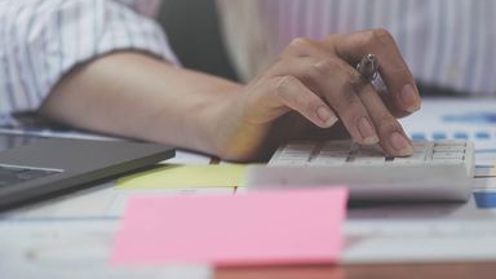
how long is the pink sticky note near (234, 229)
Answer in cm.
I make the pink sticky note near (234, 229) about 8.2 centimeters.
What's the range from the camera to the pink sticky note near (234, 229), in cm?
Approximately 51.0 centimeters.
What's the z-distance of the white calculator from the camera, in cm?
About 55.6 centimeters from the camera.
